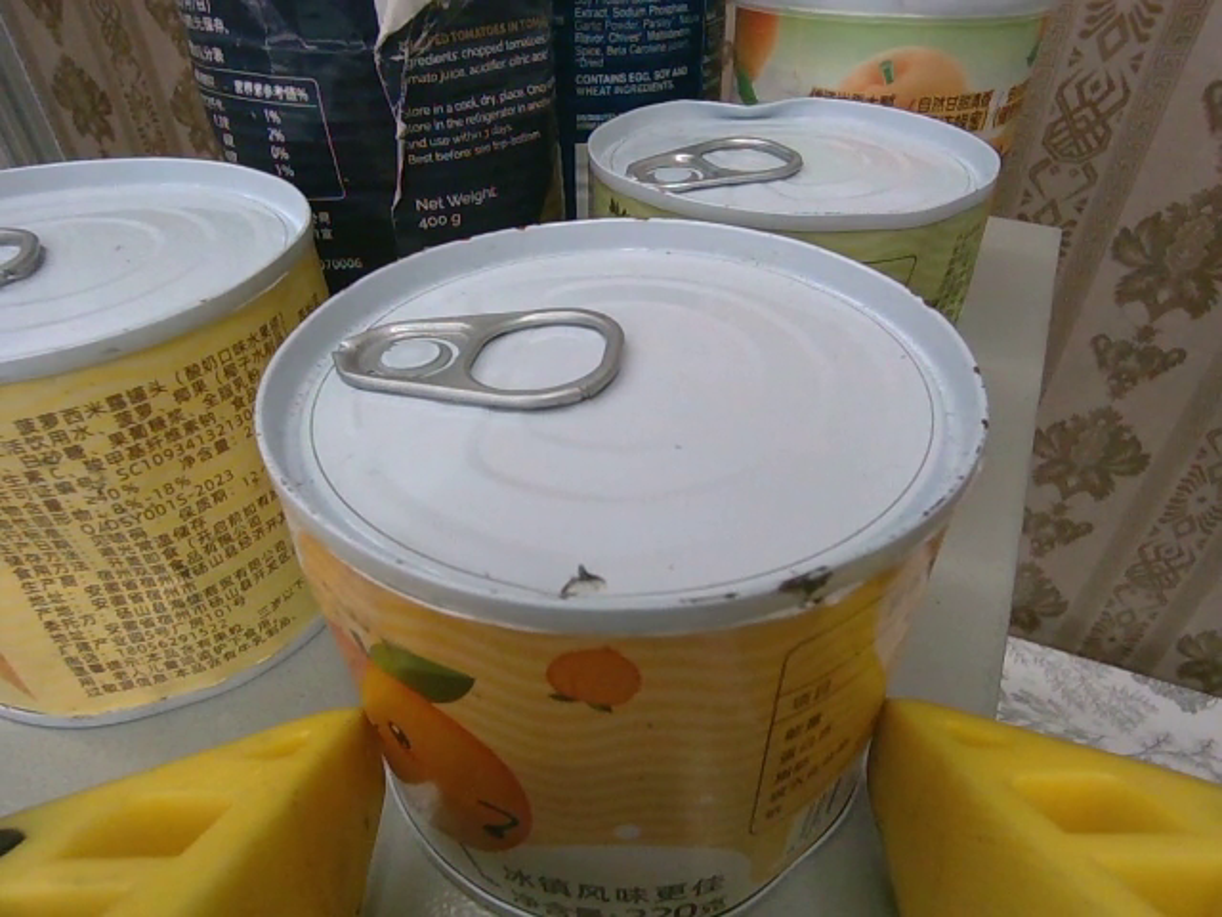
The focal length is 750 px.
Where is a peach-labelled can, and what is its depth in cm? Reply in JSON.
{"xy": [617, 597], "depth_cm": 5.3}
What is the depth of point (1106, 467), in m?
0.477
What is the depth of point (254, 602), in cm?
11.5
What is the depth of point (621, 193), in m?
0.126
